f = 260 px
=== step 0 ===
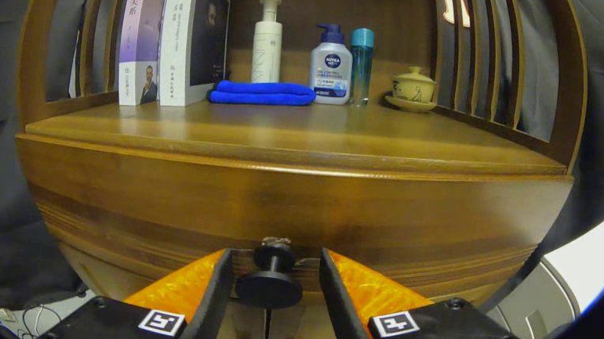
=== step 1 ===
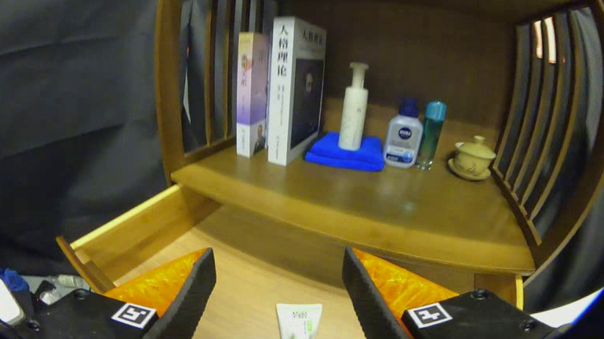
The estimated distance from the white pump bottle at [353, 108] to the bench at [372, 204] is 21.2 cm.
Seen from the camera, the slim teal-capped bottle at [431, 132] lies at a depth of 41.1 cm.
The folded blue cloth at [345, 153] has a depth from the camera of 42.6 cm.
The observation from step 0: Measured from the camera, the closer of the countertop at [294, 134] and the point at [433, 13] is the countertop at [294, 134].
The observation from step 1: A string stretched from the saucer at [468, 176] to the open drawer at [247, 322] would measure 43.2 cm.
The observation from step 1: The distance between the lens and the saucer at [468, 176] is 39.3 cm.
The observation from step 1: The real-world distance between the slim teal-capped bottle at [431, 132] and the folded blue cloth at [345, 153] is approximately 16.3 cm.
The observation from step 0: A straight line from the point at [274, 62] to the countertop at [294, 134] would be 23.5 cm long.
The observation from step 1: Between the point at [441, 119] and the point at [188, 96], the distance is 83.1 cm.
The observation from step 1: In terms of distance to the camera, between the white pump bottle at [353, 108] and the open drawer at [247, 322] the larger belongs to the white pump bottle.
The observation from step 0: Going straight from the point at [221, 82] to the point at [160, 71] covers 8.5 cm.
